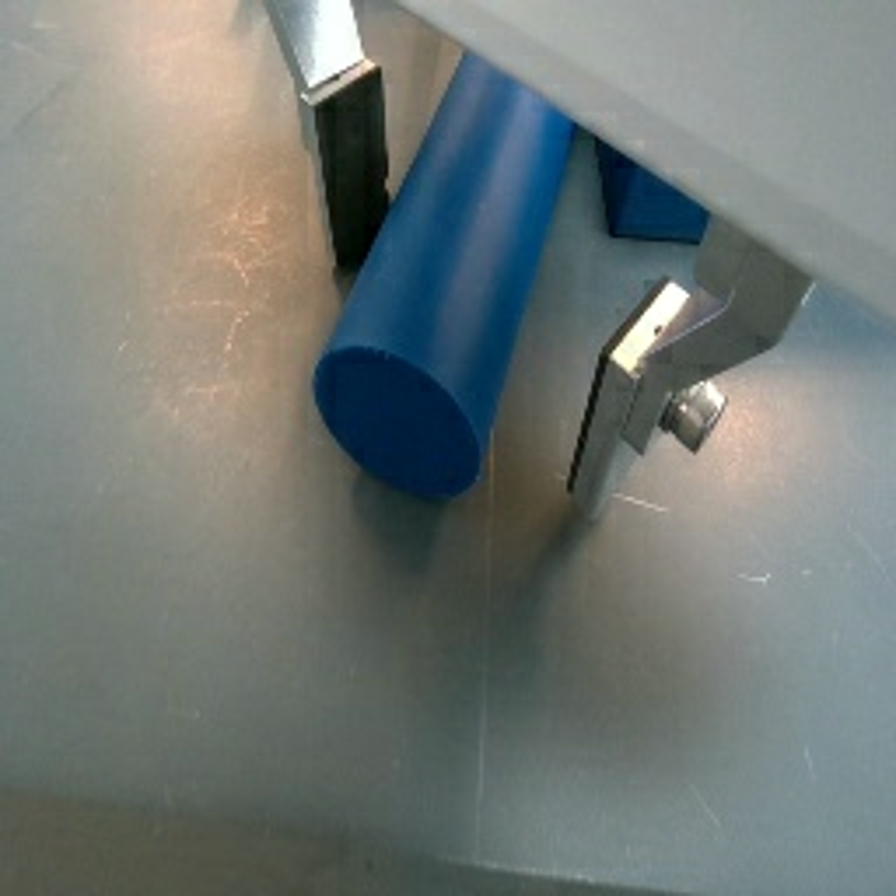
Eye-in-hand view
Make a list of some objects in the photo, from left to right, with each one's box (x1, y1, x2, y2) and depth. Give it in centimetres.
1. blue cylinder: [315, 56, 570, 497], 10.8 cm
2. blue block: [595, 140, 707, 242], 17.1 cm

